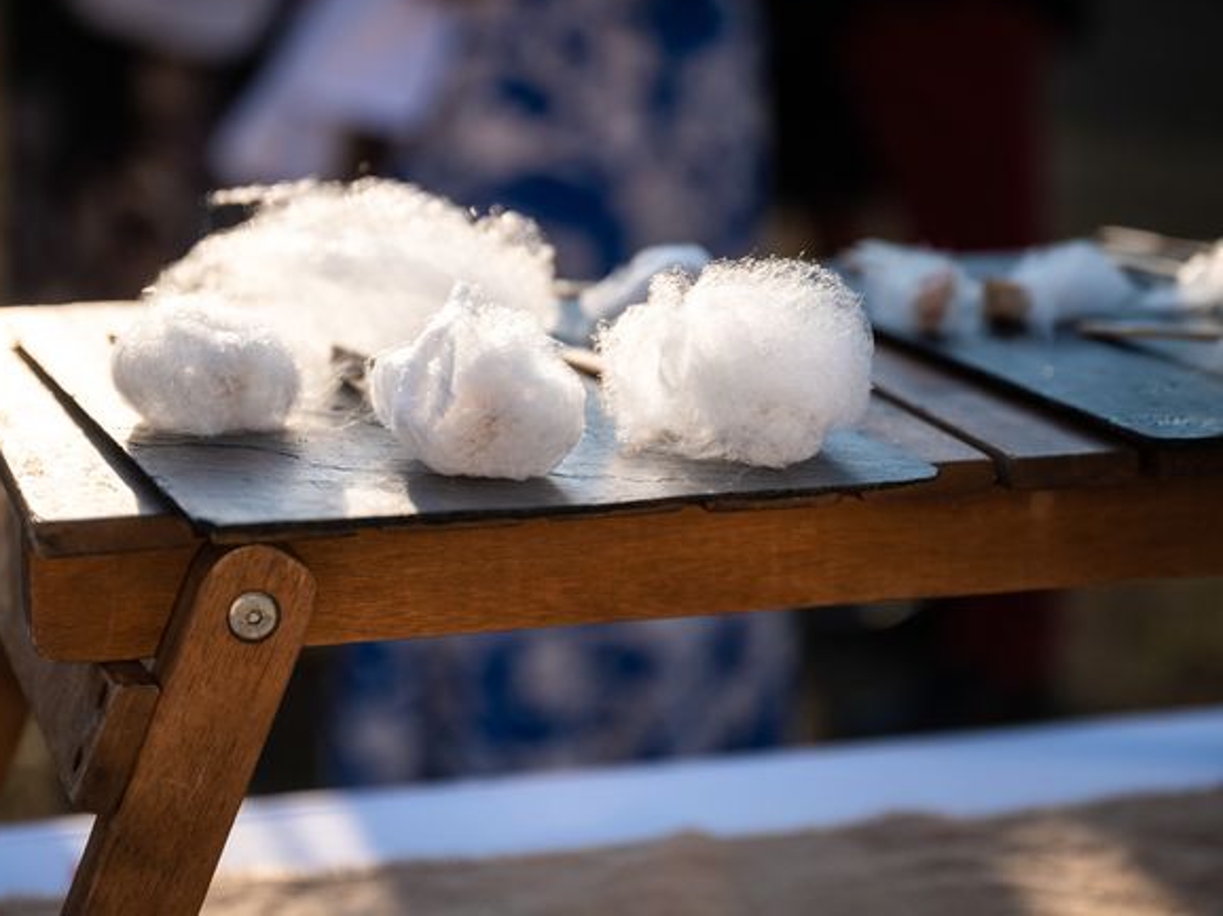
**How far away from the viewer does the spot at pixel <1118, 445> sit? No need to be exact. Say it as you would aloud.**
nine hundred seventy-seven millimetres

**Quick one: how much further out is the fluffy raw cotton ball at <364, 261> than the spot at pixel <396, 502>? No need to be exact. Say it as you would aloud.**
one hundred forty-four millimetres

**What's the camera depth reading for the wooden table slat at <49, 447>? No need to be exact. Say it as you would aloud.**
nine hundred thirty-one millimetres

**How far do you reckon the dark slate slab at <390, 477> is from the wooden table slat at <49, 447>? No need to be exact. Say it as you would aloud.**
one hundred six millimetres

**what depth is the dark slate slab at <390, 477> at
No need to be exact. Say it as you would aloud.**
nine hundred eleven millimetres

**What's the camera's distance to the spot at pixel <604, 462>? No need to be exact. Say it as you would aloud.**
nine hundred thirty-nine millimetres

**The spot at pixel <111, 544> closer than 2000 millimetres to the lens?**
yes

